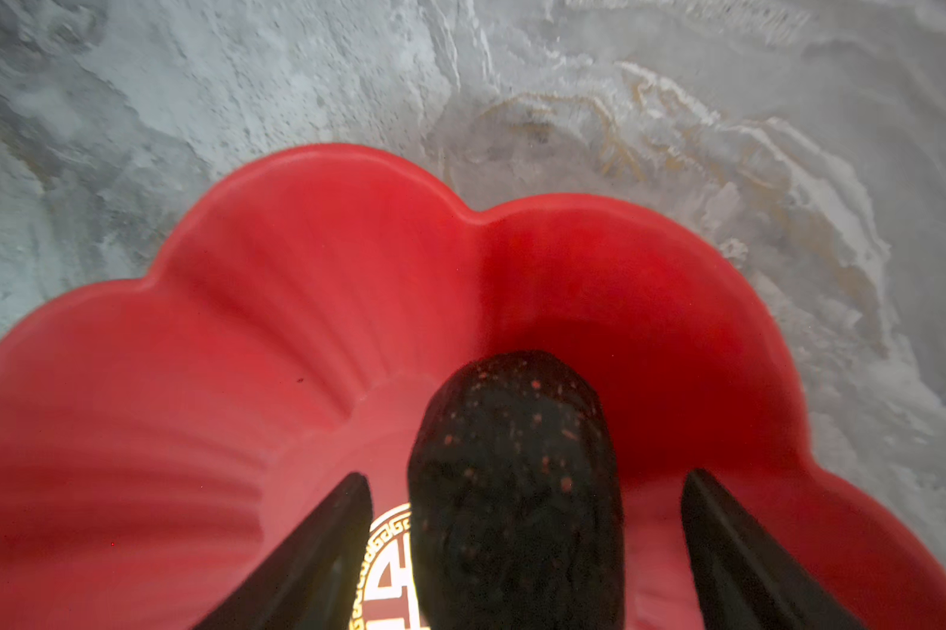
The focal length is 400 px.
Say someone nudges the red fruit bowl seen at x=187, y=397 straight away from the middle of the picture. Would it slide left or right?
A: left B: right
A
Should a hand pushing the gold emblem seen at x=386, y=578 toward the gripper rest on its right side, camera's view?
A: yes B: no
B
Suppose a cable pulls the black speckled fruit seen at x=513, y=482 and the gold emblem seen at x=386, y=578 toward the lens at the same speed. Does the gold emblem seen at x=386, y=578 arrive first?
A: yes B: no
B
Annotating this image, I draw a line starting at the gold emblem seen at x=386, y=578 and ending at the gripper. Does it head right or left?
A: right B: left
A
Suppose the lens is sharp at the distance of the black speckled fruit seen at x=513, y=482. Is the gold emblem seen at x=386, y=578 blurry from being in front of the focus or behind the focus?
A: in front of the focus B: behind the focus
B
